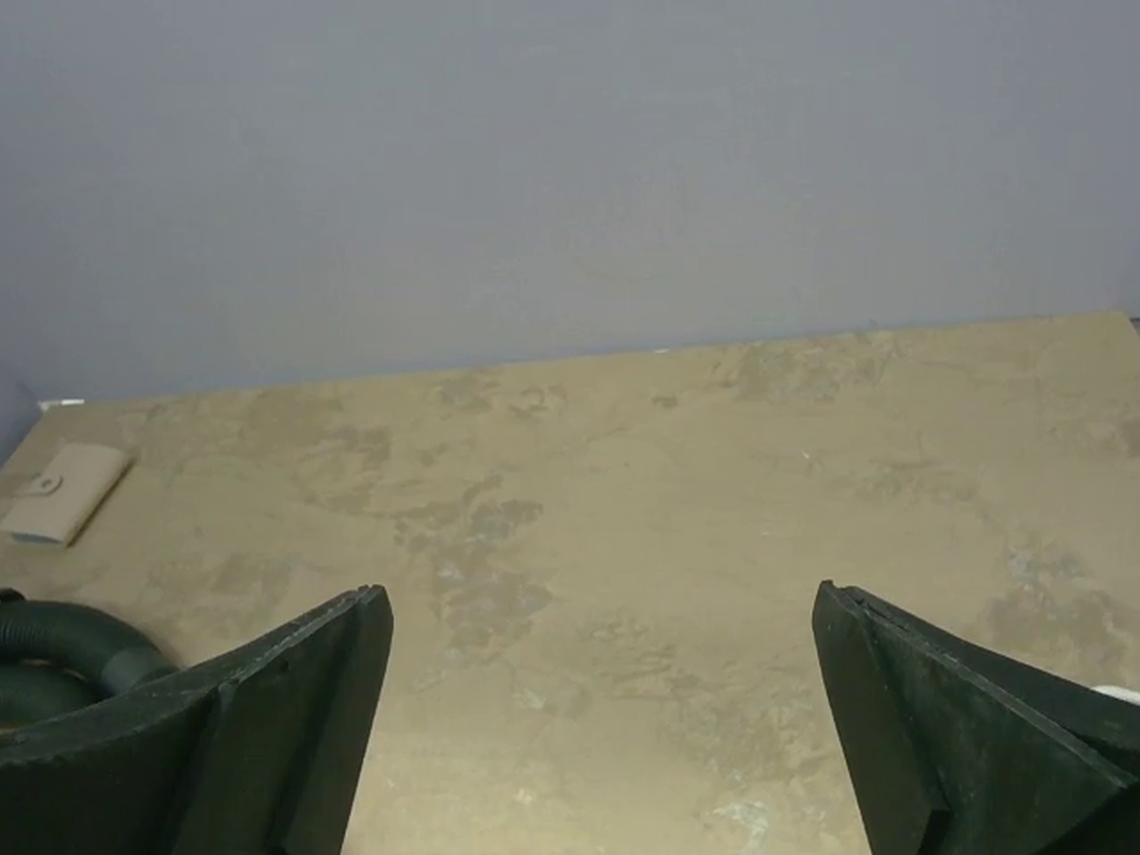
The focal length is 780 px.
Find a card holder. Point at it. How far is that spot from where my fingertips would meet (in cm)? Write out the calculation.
Where the fingertips would meet: at (599, 627), depth ~ 14.6 cm
Card holder: at (61, 497), depth ~ 74.7 cm
Forward = object depth - fingertip depth = 74.7 - 14.6 = 60.1 cm
Right of the fingertips ~ -53.5 cm
Down from the fingertips ~ 2.4 cm
Distance = sqrt(forward**2 + right**2 + down**2) = sqrt(60.1**2 + (-53.5)**2 + 2.4**2) = 80.5 cm
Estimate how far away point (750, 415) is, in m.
0.66
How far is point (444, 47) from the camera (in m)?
0.55
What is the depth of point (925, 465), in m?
0.60
